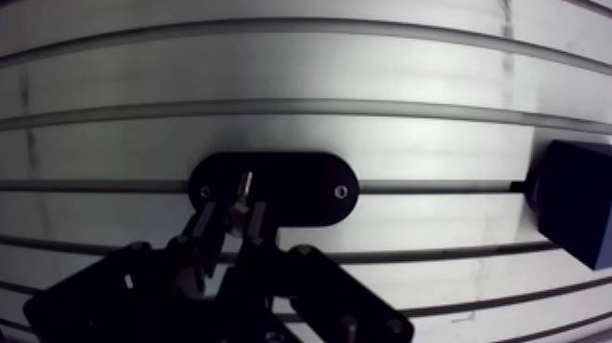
**Question:** From the camera, how far is the point at column 93, row 134?
**Answer:** approx. 0.209 m

**Question:** Tell me which of the point at column 492, row 321 and the point at column 44, row 23 sits nearer to the lens.
**Answer:** the point at column 44, row 23

**Question:** How far does the point at column 14, row 263 lie from the point of view of this shot?
**Answer:** approx. 0.231 m

**Question:** Need to know the nearer one: the point at column 353, row 280 or the point at column 147, row 223.
**Answer:** the point at column 353, row 280

**Question:** Find the distance between the point at column 231, row 255 and the camera.
**Answer:** approx. 0.232 m

